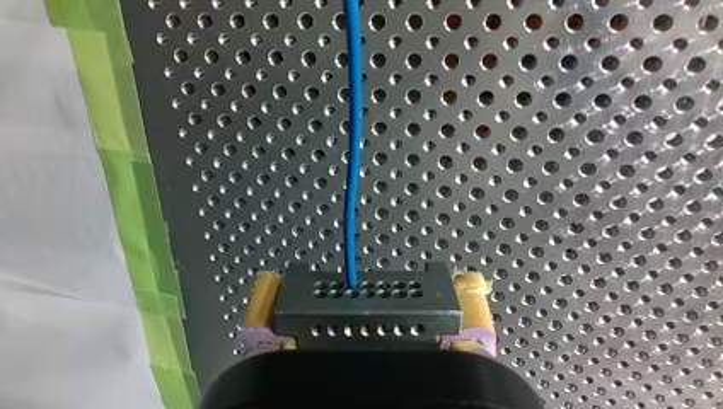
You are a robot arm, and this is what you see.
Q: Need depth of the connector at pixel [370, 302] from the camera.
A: Depth: 0.111m.
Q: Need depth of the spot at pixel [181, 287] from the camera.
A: Depth: 0.415m.
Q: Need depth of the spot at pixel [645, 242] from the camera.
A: Depth: 0.312m.
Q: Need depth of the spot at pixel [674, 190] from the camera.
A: Depth: 0.293m.
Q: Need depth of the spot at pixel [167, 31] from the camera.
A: Depth: 0.303m.
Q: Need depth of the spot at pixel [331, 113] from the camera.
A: Depth: 0.310m.
